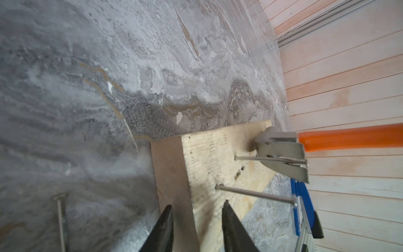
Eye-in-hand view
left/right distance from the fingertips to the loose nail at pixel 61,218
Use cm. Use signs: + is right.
-6.9
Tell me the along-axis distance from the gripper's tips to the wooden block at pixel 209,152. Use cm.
2.2
